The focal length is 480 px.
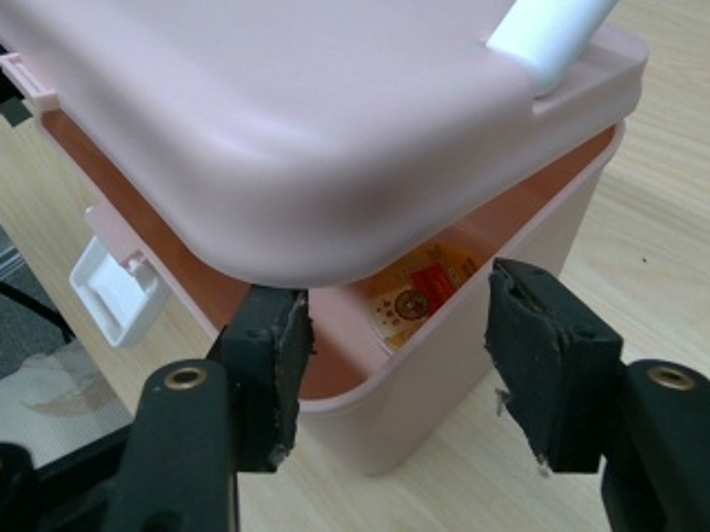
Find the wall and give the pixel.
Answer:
(393,355)

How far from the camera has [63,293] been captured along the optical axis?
327mm

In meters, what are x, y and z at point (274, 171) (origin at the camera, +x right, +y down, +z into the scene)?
(-0.013, -0.016, 0.080)

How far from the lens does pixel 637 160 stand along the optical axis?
1.020ft

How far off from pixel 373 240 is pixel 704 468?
57 mm

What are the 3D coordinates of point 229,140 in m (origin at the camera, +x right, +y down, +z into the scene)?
(-0.021, -0.021, 0.081)

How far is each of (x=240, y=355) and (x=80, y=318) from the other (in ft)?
0.951

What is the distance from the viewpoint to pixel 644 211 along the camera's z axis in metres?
0.289

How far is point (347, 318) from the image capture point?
0.901 ft

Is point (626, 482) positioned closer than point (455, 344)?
Yes

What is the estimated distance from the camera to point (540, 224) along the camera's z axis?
14.4 cm

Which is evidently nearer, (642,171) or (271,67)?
(271,67)

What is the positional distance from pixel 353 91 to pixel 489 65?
3.1cm

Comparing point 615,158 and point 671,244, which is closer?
point 671,244

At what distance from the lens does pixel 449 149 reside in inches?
3.57

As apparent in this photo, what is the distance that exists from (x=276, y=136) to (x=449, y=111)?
1.30 inches

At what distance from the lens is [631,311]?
25.6cm

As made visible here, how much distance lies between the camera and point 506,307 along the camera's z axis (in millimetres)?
88
